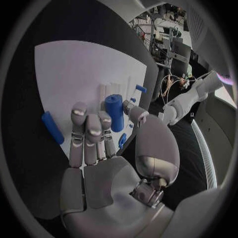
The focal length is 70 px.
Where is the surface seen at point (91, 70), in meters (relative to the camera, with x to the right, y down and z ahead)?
(-0.048, -0.072, 0.107)

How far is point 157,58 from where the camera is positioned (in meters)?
0.91

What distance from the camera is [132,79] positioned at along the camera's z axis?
217 mm

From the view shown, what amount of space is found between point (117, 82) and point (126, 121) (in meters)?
0.17

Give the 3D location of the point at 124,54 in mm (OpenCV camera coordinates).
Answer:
(20, -141, 149)

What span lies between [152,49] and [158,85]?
61.5cm

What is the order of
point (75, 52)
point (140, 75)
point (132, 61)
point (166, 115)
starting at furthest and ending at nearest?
point (166, 115)
point (140, 75)
point (132, 61)
point (75, 52)

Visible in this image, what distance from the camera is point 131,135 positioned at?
1.684 ft

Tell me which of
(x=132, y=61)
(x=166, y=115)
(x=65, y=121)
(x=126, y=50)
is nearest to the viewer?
(x=65, y=121)

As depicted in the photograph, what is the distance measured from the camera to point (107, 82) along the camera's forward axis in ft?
0.48

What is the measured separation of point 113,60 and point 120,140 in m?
0.28

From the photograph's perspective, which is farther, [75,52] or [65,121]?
[65,121]

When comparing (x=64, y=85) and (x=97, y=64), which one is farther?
(x=97, y=64)

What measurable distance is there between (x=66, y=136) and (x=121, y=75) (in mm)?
184

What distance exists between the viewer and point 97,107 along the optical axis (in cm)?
15.5

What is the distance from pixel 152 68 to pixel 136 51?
0.28 metres

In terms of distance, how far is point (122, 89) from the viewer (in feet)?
0.65

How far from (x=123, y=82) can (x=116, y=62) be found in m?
0.06

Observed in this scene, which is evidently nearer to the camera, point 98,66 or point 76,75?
point 76,75

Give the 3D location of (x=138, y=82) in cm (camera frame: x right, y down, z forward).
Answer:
(9.0, -12.4, 26.5)

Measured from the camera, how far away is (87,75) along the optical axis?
105 millimetres

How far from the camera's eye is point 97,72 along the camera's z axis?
118 millimetres

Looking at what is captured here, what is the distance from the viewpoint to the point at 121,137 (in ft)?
1.09
